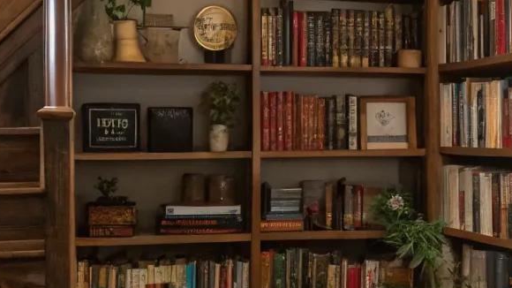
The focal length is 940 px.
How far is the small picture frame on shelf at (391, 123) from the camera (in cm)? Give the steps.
Edge pixels: (359, 124), (415, 124)
Actual size ≈ 25.3 cm
Size in pixels = 415 − 359 = 56 px
Depth = focal length × actual size / size in pixels = 940 × 25.3 / 56 = 424.7 cm
